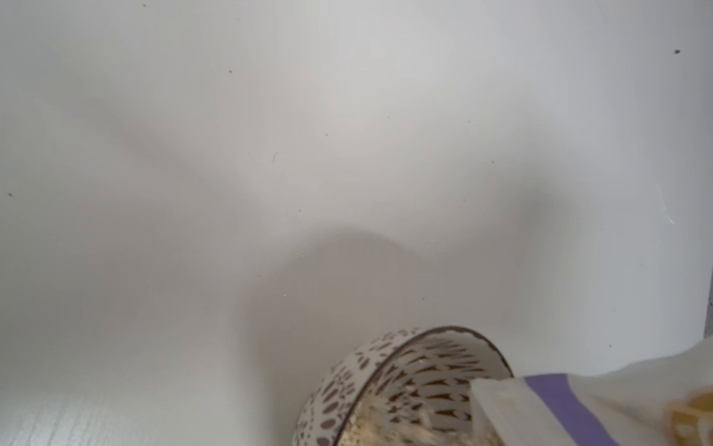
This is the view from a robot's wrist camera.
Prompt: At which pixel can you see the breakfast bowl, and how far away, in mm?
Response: (333, 420), 128 mm

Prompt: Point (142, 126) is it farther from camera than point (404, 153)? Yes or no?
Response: no

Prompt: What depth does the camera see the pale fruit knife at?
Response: No pale fruit knife in view, so I can't say.

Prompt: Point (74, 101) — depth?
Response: I'd estimate 119 mm.

